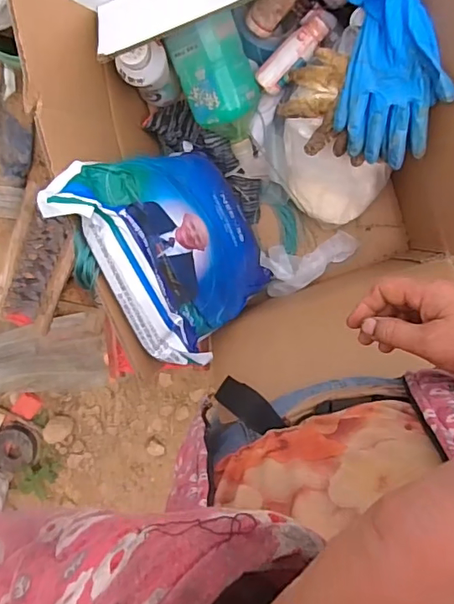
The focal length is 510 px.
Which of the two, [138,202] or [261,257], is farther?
[261,257]

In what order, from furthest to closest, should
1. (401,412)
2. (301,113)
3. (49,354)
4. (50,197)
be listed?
(49,354)
(301,113)
(50,197)
(401,412)

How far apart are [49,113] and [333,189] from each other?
0.397m

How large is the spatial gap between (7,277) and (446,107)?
85.7 centimetres

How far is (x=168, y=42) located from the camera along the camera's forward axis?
0.678 metres

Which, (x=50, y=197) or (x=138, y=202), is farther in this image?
(x=138, y=202)

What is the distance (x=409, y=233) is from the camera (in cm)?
81.0

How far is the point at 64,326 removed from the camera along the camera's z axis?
1.307 m

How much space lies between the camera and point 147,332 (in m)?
0.554

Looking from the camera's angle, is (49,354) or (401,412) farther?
(49,354)

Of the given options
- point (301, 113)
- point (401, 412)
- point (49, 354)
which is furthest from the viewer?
point (49, 354)

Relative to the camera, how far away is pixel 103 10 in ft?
2.091

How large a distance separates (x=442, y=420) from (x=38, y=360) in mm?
1135

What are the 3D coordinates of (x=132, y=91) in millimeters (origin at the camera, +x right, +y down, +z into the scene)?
(-142, -317, 748)

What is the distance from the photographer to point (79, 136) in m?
0.598

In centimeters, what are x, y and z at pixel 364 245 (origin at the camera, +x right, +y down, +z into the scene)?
(22.2, -9.2, 82.4)

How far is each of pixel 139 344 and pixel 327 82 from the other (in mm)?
379

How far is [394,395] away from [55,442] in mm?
1144

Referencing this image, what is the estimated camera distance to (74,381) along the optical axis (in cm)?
132.8

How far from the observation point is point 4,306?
3.429 feet

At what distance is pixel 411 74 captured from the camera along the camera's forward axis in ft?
1.897

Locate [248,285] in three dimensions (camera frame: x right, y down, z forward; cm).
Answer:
(3.1, -2.5, 75.1)

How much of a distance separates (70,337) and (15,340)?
14.1cm
